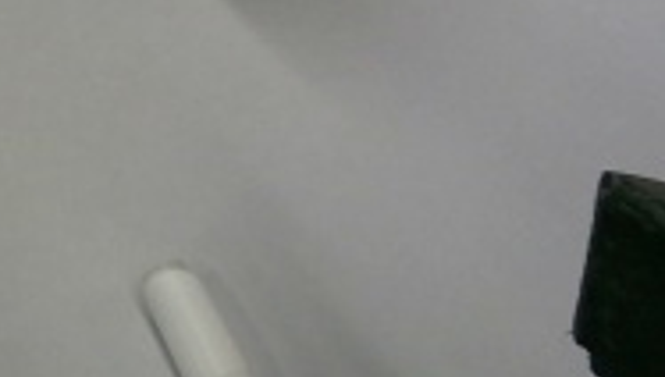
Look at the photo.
The extra depth of the surface at <193, 371> over the surface at <602, 332> is 5.5 cm.
The z-distance from the camera to the surface at <240, 122> is 19.0 cm.
Subtracting the depth of the surface at <26, 357> from that of the surface at <293, 65> gives 4.0 cm.
The segment joining the surface at <240, 122> and the surface at <115, 144> has a length of 3.1 cm.
The z-distance from the camera to the surface at <115, 144> is 18.4 cm.
Going straight from the surface at <26, 357> to the surface at <435, 357> covers 8.7 cm.
The surface at <435, 357> is at a depth of 16.9 cm.
